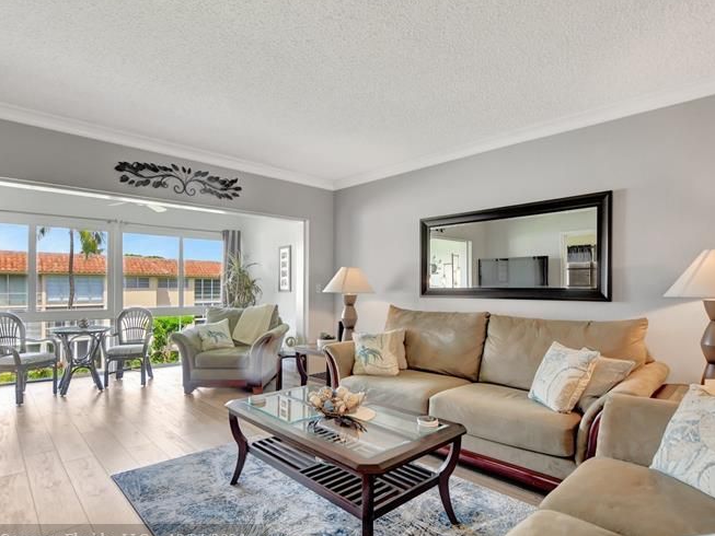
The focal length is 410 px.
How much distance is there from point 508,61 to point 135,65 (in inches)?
90.9

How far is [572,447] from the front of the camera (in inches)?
90.1

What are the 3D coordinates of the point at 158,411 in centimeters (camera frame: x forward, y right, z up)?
(386, -189, -137)

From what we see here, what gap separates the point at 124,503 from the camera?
2.24 metres

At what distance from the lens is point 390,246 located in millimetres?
4811

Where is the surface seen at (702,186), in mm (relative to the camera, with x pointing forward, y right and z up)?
(2826, 2308, 543)

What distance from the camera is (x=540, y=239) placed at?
3.61 metres

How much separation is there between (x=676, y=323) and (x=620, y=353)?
0.52 metres

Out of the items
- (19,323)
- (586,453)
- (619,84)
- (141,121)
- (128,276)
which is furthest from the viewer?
(128,276)

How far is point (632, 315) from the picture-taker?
10.2 feet

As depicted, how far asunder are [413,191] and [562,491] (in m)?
3.48

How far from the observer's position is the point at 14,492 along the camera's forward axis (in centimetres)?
233

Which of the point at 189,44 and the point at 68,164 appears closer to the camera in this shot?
the point at 189,44

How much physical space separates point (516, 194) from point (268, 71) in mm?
2353

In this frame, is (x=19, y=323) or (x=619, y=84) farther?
(x=19, y=323)

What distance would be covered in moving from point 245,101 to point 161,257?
14.1 feet

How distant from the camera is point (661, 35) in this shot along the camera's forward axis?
2299 millimetres

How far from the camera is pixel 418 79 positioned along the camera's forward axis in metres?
2.79

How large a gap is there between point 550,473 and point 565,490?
915 mm

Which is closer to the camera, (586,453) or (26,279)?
(586,453)

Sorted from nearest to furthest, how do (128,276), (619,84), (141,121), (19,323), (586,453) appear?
(586,453)
(619,84)
(141,121)
(19,323)
(128,276)

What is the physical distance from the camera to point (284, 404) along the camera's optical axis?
265 centimetres

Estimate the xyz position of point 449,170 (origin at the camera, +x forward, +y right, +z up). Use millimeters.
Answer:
(4276, 939, 999)
